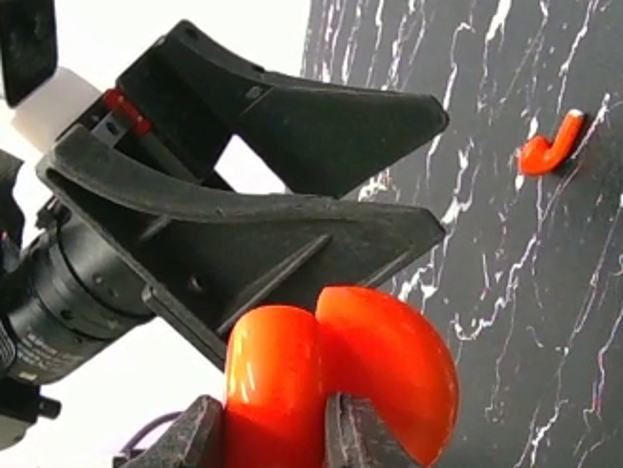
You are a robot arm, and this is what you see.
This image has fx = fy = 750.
Q1. depth from camera for the surface at x=304, y=374
A: 3 centimeters B: 13 centimeters C: 7 centimeters
A1. B: 13 centimeters

Q2. The surface at x=478, y=87 closer than the surface at x=167, y=129?
A: No B: Yes
A2. A: No

Q3. Is the camera more than 20 centimeters away from the surface at x=216, y=268?
A: No B: Yes
A3. B: Yes

Q4. Could you check which is nearer to the camera, the surface at x=365, y=127 or the surface at x=589, y=444?
A: the surface at x=365, y=127 B: the surface at x=589, y=444
A4. B: the surface at x=589, y=444

Q5. How much is the distance from the surface at x=223, y=80 to the surface at x=365, y=127?
A: 4 centimeters B: 6 centimeters
A5. B: 6 centimeters

Q6. The surface at x=223, y=80 is how far from the camera?
A: 51 centimeters B: 32 centimeters
A6. B: 32 centimeters

Q7. How far apart, point to point, are the surface at x=167, y=129 and the surface at x=216, y=268?
A: 14 centimeters B: 25 centimeters C: 8 centimeters
A7. C: 8 centimeters

Q8. what is distance between the surface at x=304, y=374 and the surface at x=478, y=87
A: 15 centimeters B: 26 centimeters
A8. B: 26 centimeters

